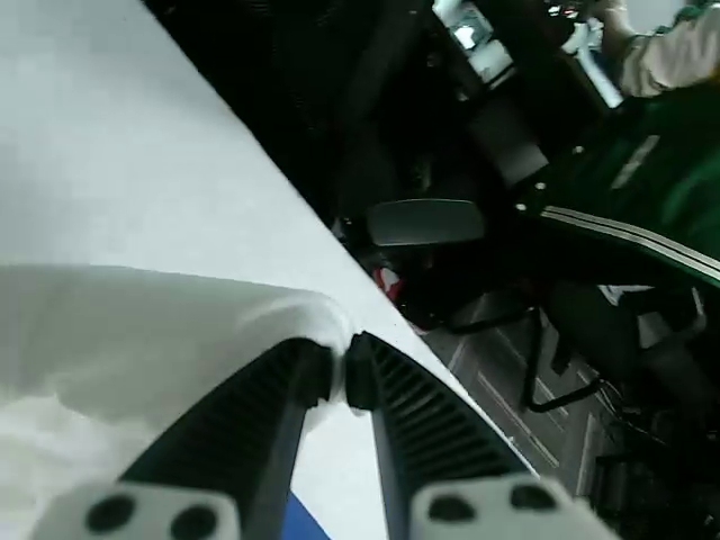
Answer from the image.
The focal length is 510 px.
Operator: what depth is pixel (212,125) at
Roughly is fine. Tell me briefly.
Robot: The depth is 481 mm.
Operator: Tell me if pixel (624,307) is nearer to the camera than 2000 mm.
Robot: yes
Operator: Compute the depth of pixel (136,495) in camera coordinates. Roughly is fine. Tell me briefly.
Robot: 75 mm or so.
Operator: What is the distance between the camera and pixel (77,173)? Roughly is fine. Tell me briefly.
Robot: About 385 mm.
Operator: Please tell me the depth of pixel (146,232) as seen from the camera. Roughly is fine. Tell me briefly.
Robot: 403 mm from the camera.
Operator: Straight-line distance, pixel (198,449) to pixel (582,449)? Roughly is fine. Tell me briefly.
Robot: The distance is about 2024 mm.
